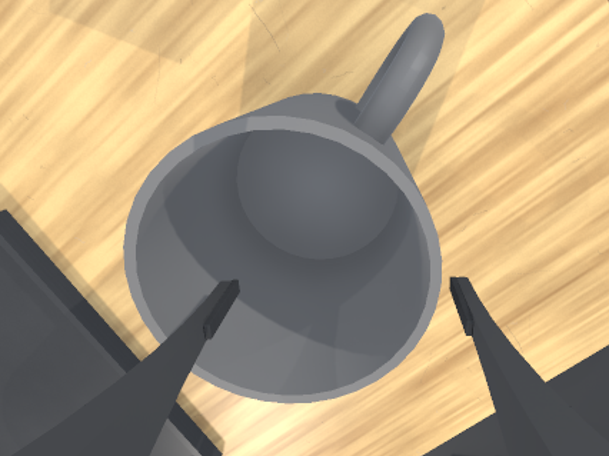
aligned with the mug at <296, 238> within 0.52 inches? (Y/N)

N

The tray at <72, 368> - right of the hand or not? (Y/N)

N

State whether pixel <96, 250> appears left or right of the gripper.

Left

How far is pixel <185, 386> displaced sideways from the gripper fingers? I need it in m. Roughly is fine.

Left: 0.10 metres

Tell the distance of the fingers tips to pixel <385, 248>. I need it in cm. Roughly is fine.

6 centimetres

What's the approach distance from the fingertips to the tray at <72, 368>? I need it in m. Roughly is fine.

0.07 metres

